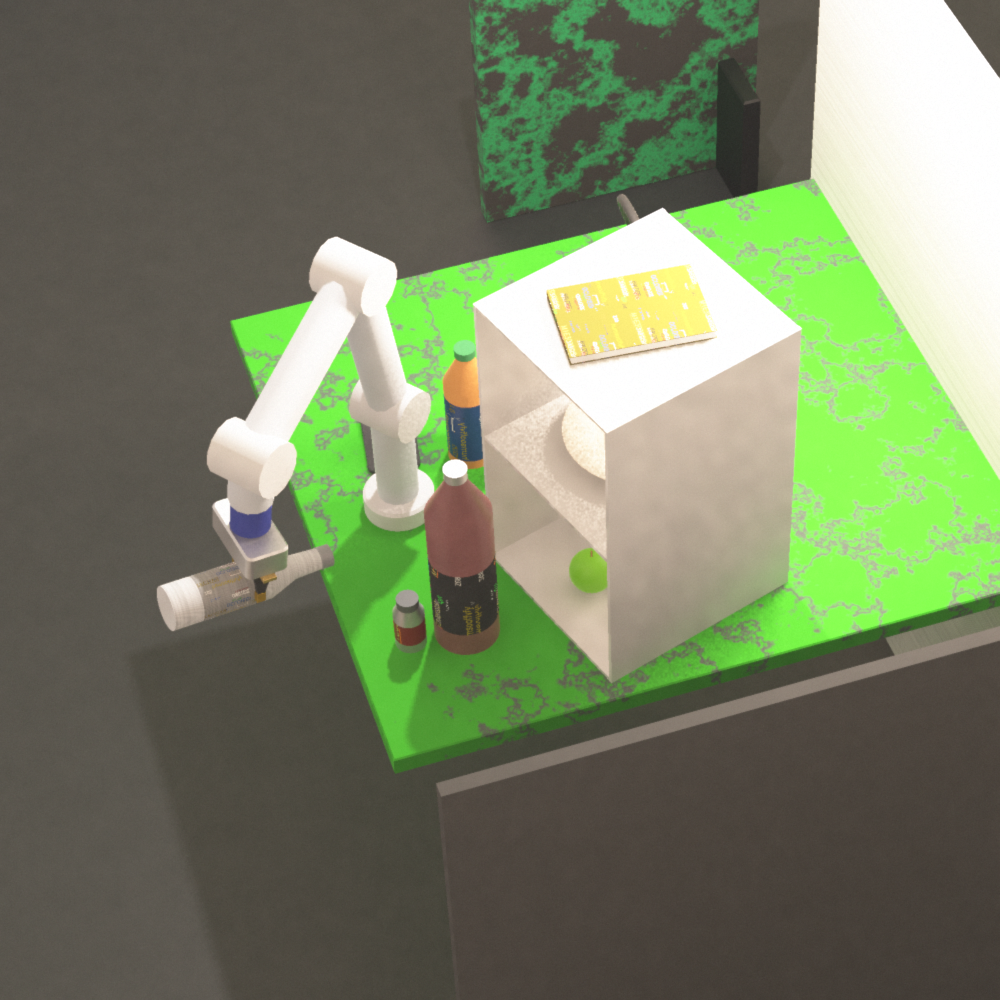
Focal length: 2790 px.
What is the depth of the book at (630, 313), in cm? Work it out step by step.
Real size ≈ 18.8 cm
Endpoints: (557, 327), (705, 300)
Size in pixels = √((705 - 557)² + (327 - 300)²) = 150 px
Distance from the camera = focal length × real size / size in pixels = 2790 × 18.8 / 150 = 349.7 cm
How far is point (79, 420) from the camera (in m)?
4.982
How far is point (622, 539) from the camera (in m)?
3.467
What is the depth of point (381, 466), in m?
3.792
